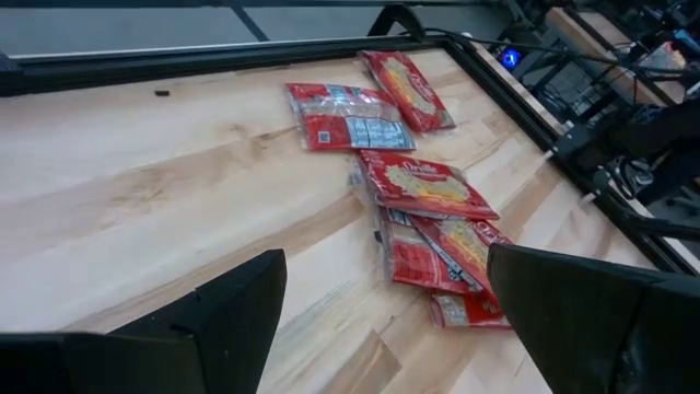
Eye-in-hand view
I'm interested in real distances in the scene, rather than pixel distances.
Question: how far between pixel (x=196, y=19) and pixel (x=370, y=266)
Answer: approx 69.5 in

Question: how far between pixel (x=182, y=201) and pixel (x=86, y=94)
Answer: approx 5.1 in

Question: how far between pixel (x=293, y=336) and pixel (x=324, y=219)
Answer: approx 4.6 in

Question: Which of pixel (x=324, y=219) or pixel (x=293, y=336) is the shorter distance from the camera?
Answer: Pixel (x=293, y=336) sits closer.

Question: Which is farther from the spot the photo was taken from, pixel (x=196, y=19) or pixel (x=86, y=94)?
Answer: I think pixel (x=196, y=19).

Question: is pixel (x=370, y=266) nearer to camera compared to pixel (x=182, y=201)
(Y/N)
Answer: N

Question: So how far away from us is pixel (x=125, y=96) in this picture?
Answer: Its depth is about 12.6 in.

